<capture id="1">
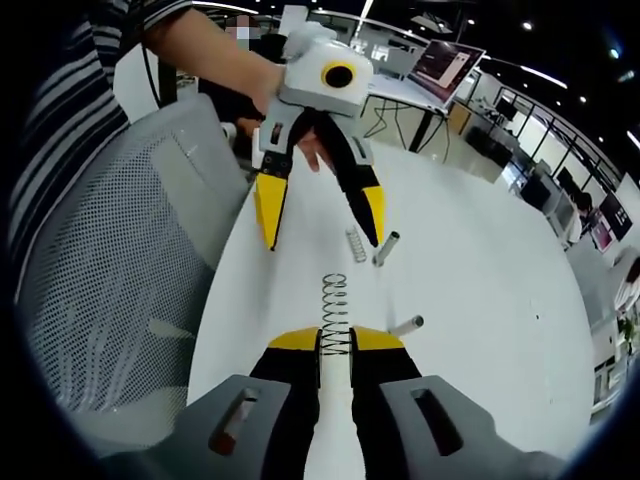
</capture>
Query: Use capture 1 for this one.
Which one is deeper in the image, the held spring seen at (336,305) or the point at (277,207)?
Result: The held spring seen at (336,305)
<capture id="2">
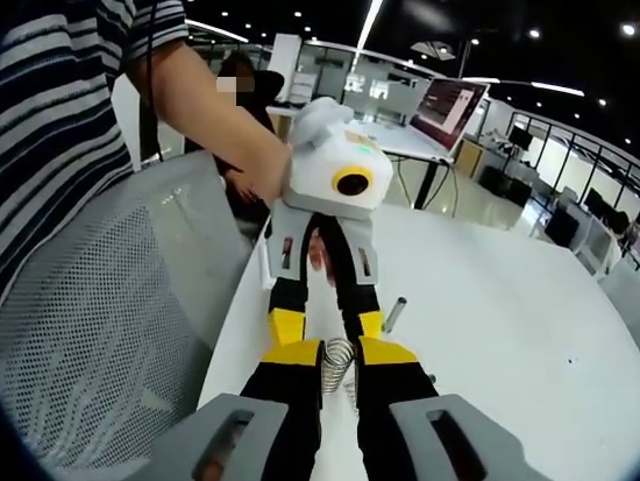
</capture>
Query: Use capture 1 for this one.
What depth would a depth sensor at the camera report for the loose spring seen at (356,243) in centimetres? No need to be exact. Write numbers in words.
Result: Twenty-nine centimetres
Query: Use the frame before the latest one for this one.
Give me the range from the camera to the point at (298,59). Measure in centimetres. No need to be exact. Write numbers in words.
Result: Twelve centimetres
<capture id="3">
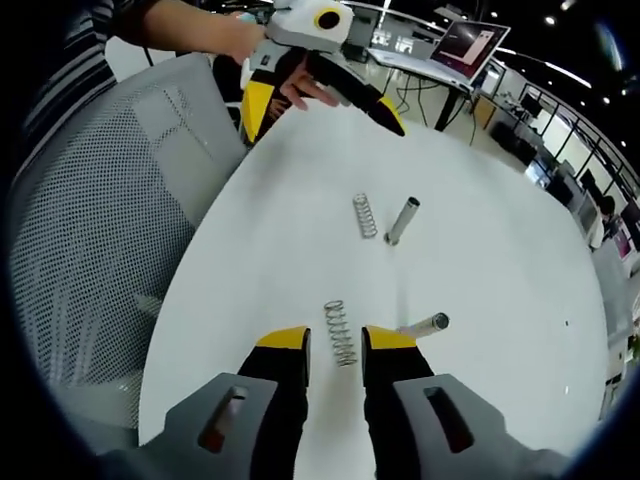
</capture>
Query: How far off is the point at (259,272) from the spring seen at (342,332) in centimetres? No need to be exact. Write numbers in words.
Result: Eight centimetres
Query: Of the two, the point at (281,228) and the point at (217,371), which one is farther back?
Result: The point at (281,228)
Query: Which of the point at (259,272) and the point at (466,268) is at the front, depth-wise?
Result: The point at (259,272)
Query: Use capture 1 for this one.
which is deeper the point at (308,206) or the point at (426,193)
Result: The point at (426,193)
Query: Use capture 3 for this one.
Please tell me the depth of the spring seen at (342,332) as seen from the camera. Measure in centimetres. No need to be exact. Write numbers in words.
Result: Fifteen centimetres
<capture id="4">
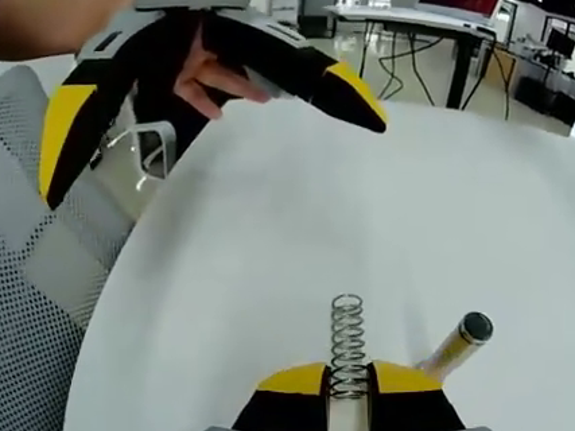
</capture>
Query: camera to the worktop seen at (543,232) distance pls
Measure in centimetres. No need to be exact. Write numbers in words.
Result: Seventeen centimetres
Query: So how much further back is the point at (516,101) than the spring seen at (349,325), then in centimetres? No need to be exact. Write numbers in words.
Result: Three hundred eight centimetres
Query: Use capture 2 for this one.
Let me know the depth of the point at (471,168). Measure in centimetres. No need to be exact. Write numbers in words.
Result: Four hundred twenty-one centimetres
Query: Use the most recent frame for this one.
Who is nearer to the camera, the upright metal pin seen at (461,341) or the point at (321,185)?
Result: The upright metal pin seen at (461,341)
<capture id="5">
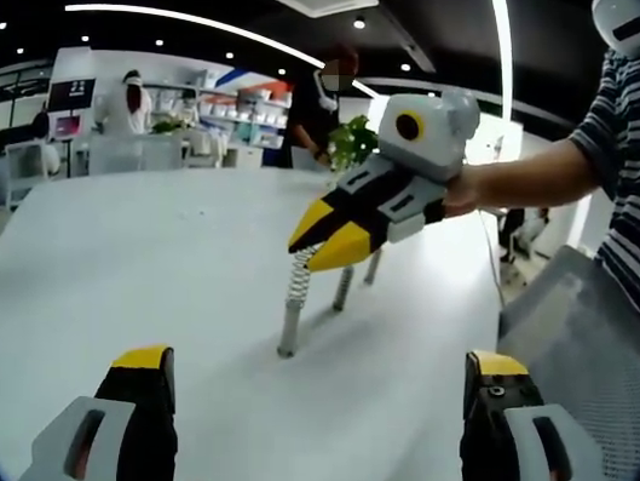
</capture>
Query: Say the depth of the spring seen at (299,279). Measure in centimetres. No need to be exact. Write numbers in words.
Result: Nineteen centimetres
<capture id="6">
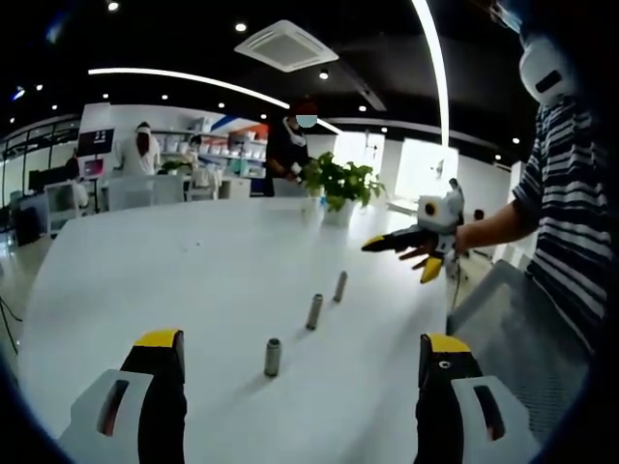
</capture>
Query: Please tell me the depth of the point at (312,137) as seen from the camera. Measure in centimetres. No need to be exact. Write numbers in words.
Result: Five hundred seventy-five centimetres
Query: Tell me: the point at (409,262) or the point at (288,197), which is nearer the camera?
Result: The point at (409,262)
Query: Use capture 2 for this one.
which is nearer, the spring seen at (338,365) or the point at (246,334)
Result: The spring seen at (338,365)
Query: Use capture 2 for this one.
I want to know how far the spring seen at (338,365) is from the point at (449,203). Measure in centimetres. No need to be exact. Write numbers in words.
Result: Three hundred forty-three centimetres
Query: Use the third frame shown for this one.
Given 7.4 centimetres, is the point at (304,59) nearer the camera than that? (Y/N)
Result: N
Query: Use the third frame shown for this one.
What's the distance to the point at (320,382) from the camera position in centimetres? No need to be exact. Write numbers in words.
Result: Thirteen centimetres
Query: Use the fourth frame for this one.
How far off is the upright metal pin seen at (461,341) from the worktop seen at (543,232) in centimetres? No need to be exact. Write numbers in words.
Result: Nineteen centimetres
